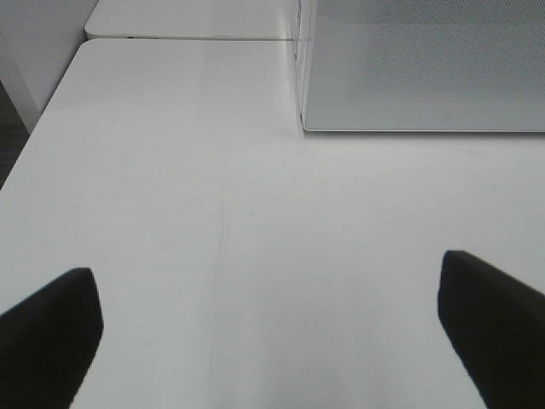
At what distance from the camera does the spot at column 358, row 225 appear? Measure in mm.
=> 458
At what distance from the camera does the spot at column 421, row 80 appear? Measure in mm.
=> 485
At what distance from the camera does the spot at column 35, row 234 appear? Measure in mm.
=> 441
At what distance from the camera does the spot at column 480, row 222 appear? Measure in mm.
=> 463
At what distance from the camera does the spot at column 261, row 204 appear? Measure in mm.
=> 475
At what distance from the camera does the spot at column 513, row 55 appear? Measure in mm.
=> 466
